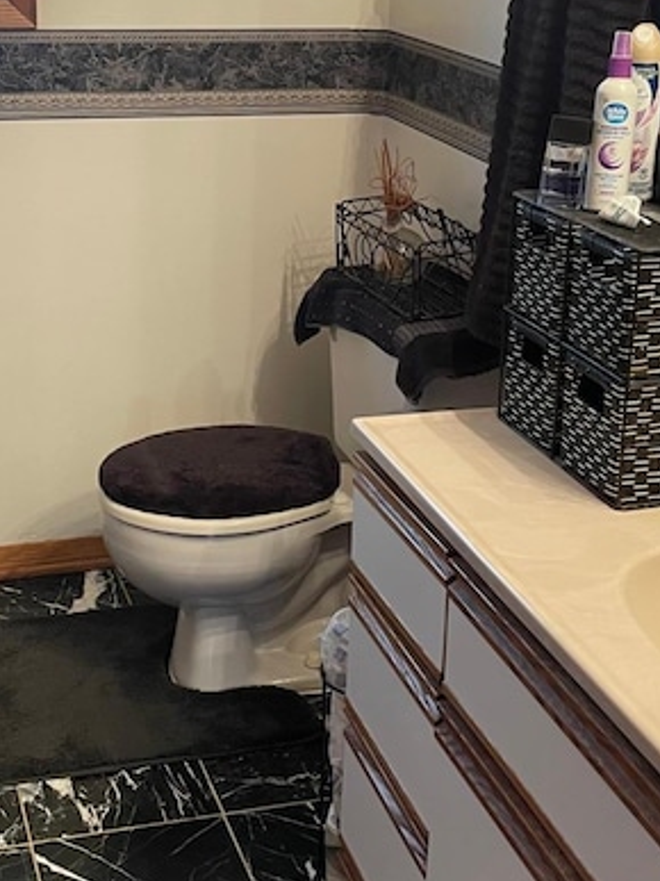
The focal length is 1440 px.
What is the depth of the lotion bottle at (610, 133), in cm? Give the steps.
Endpoints: (623, 30), (604, 209)
Actual size: about 20.5 cm
Apparent size = sqrt((623 - 604)^2 + (209 - 30)^2) = 180 px
Distance = focal length * actual size / apparent size = 1440 * 20.5 / 180 = 164.0 cm
